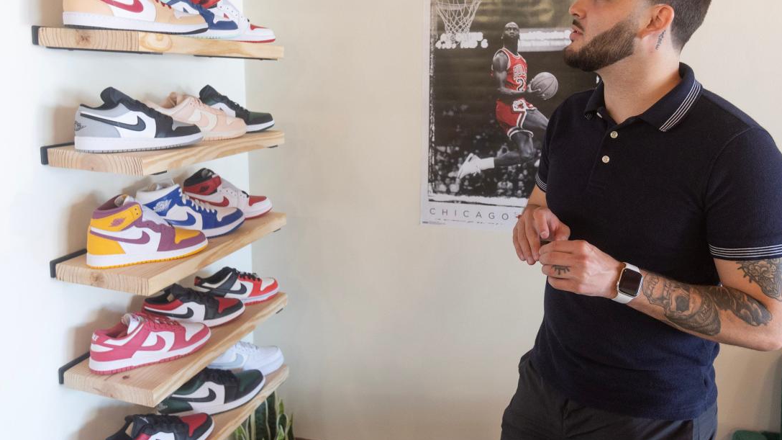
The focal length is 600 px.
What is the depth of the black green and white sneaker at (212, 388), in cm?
182.6
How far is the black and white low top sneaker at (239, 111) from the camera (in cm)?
193.5
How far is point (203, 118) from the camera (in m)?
1.756
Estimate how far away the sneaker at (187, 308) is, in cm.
178.1
